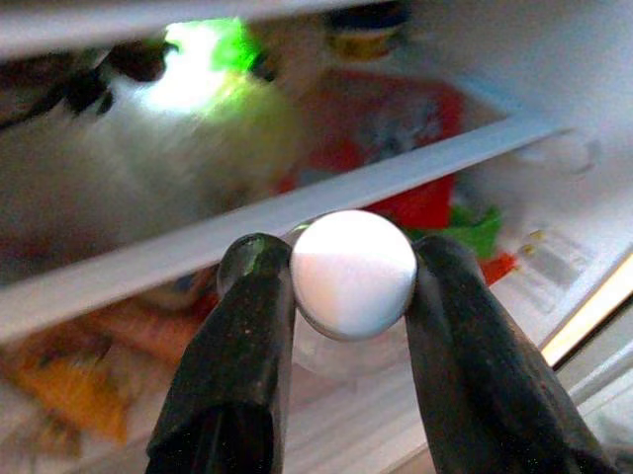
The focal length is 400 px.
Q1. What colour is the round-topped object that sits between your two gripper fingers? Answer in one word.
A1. White

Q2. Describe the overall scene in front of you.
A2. The view is blurry and tilted, showing pale shelves that look like the inside of a refrigerator, with various items stored on them. A bright greenish-white light glows near the upper left, and orange-brown items sit at the lower left. My two dark fingers reach in from the bottom of the view.

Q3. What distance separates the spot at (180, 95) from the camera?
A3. 0.453 m

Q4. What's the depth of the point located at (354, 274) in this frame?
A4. 0.088 m

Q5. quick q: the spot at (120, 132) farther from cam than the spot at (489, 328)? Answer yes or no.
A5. yes

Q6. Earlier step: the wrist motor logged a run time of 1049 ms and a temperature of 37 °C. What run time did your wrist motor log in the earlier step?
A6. The wrist motor logged a run time of 1049 ms.

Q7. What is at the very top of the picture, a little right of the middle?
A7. A small jar with a dark lid

